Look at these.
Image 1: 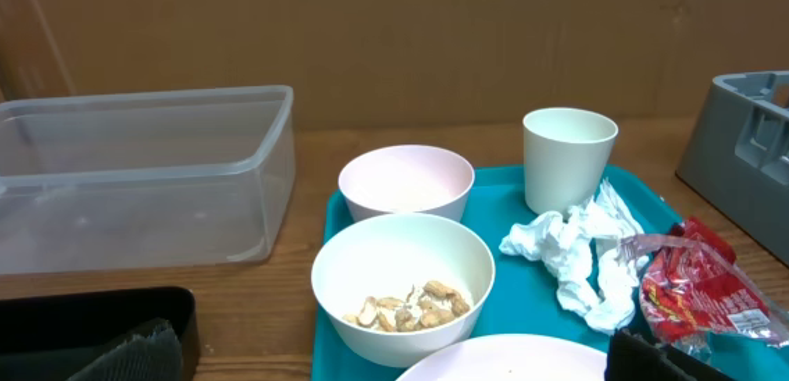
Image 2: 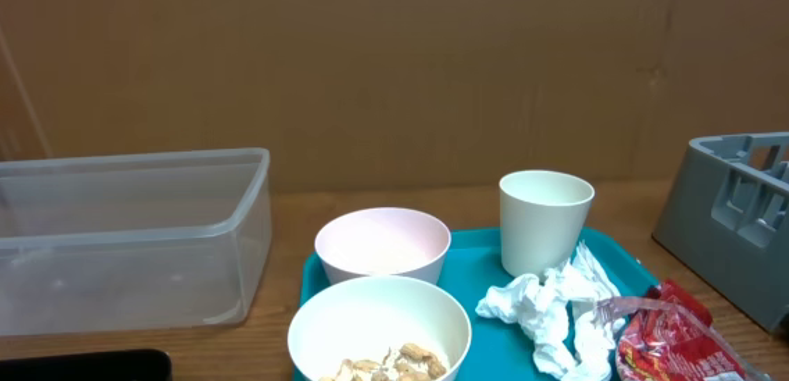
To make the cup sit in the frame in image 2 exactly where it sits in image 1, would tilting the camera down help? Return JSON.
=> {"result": "yes"}
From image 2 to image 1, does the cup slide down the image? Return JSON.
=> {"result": "no"}
